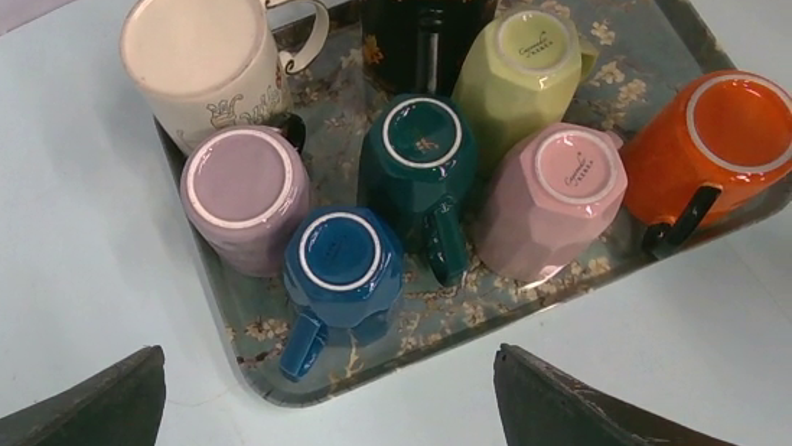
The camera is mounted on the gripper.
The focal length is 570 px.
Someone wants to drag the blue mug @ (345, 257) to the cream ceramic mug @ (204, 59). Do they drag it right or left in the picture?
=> Left
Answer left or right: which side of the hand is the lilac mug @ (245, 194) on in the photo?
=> Left
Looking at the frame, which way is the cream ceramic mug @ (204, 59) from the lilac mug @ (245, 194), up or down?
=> Up
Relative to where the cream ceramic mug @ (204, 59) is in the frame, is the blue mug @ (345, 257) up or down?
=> Down
